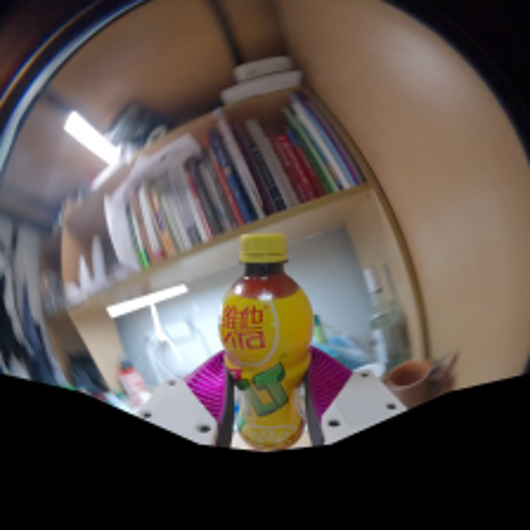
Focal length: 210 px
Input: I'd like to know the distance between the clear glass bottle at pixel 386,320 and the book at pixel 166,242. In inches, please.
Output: Around 21.2 in, point to point.
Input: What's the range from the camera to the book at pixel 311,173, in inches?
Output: It's about 17.2 in away.
